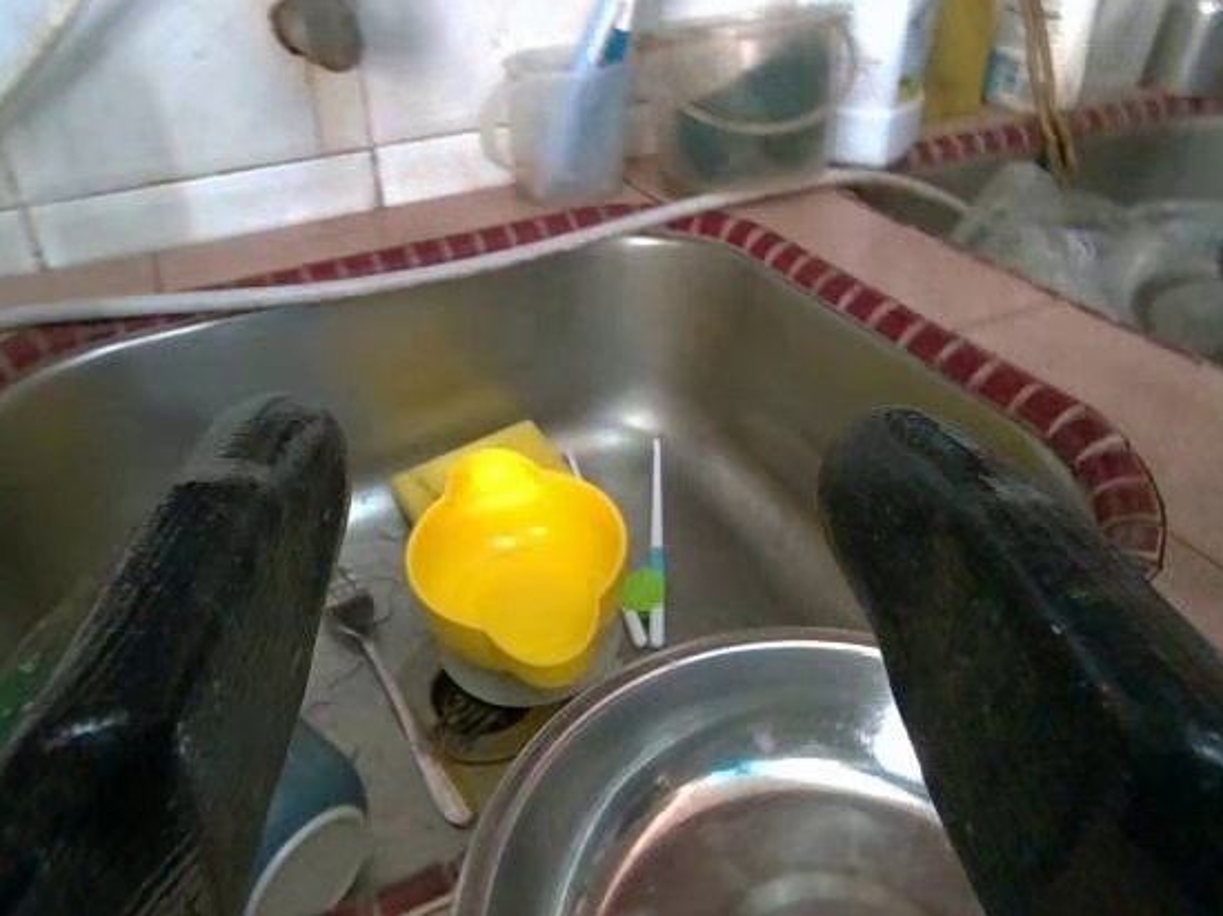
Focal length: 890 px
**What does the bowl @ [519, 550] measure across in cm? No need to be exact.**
11

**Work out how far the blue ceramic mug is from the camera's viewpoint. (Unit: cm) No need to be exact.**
31

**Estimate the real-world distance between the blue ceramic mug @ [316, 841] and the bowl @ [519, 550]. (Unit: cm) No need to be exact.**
18

